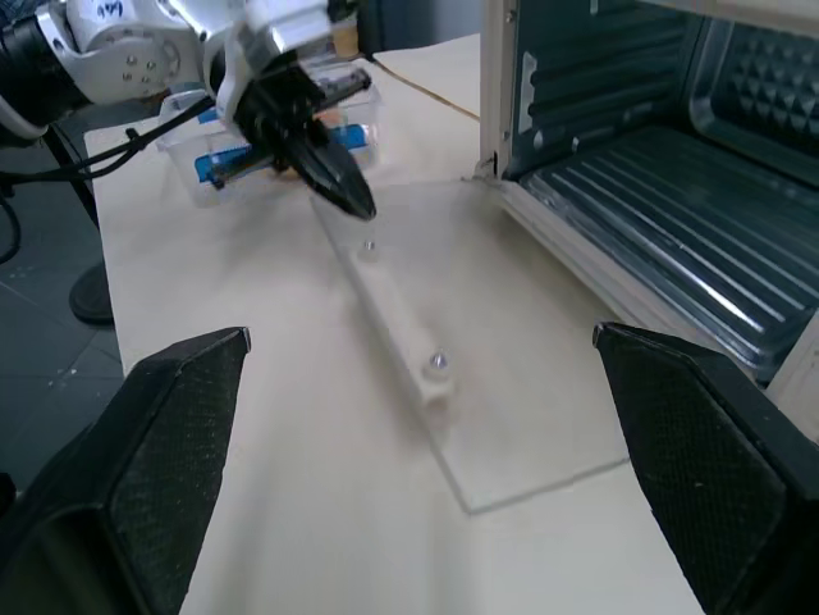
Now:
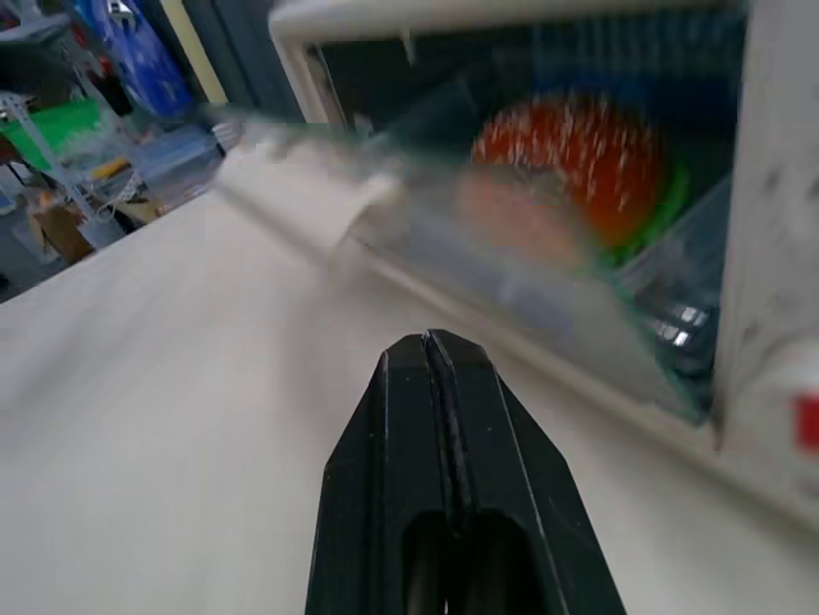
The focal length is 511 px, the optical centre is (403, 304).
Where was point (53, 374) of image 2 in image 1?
[166, 203]
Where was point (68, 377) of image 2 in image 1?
[181, 210]
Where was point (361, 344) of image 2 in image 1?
[456, 256]
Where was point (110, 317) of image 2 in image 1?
hidden
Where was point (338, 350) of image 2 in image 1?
[435, 256]
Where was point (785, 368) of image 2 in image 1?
out of view
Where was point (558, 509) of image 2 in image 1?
on the gripper
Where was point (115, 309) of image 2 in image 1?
hidden
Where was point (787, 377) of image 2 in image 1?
out of view
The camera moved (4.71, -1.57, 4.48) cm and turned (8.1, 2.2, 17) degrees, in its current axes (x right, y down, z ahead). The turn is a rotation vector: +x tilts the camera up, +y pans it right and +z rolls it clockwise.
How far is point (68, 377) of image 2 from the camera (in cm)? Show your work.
In image 1: (181, 210)
Lens distortion: small
With the camera's turn undone = (181, 210) rotated by (-8.1, -2.2, -17) degrees = (152, 353)
Shift in x = 152 - 68 = 84 px
Pixels from centre = 152 - 403 = -251 px
Depth = (focal length × move right - pixels from centre × move ahead) / shift = (511 × 4.71 - (-251) × 4.48) / 84 = (2406.81 - (-1124.48)) / 84 = 3531.29 / 84 = 42.0 cm
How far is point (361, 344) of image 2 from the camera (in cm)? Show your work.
In image 1: (456, 256)
Lens distortion: small
With the camera's turn undone = (456, 256) rotated by (-8.1, -2.2, -17) degrees = (431, 317)
Shift in x = 431 - 361 = 70 px
Pixels from centre = 431 - 403 = 28 px
Depth = (focal length × move right - pixels from centre × move ahead) / shift = (511 × 4.71 - 28 × 4.48) / 70 = (2406.81 - 125.44) / 70 = 2281.37 / 70 = 32.6 cm
